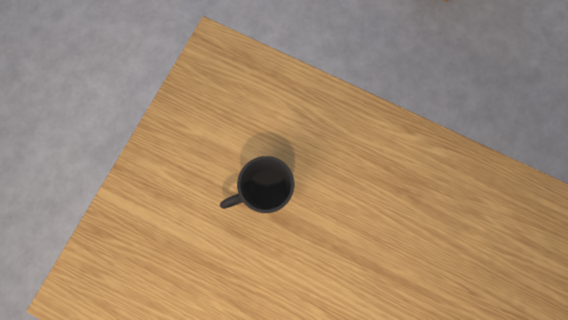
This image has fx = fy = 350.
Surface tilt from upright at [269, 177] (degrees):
90 degrees
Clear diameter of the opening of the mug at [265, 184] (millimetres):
68mm
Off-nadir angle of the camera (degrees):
11 degrees
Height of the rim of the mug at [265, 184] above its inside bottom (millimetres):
58mm
